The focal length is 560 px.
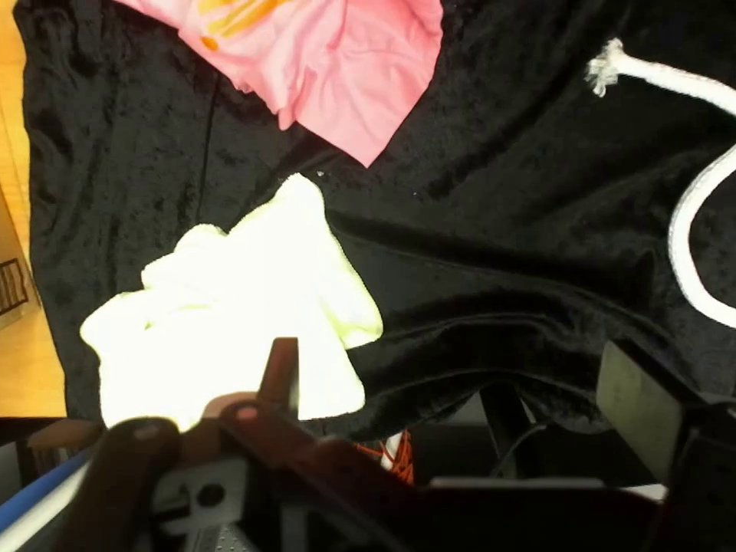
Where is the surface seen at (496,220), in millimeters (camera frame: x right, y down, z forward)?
(98, -43, 437)

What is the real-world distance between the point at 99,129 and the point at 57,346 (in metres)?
0.193

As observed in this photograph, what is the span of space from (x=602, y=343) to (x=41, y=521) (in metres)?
0.837

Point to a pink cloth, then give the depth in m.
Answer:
(329, 70), 0.391 m

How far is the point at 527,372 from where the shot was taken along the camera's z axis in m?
0.433

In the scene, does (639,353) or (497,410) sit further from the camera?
(497,410)

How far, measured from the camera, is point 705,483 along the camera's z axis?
90 mm

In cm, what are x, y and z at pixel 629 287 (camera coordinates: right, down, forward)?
(20.1, 0.9, 44.2)

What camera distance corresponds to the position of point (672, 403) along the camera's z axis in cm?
12.9

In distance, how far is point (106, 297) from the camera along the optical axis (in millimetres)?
471

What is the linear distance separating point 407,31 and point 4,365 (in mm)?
448

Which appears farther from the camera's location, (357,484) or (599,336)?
(599,336)

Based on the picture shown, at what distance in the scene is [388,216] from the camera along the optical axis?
44.2cm

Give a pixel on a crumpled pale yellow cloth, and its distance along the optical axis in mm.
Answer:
(229, 307), 435 mm

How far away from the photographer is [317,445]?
96 millimetres

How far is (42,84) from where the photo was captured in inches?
16.82

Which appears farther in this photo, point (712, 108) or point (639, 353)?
point (712, 108)

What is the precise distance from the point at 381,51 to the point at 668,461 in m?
0.337

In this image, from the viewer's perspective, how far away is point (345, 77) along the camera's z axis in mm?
398

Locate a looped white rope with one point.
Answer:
(697, 83)
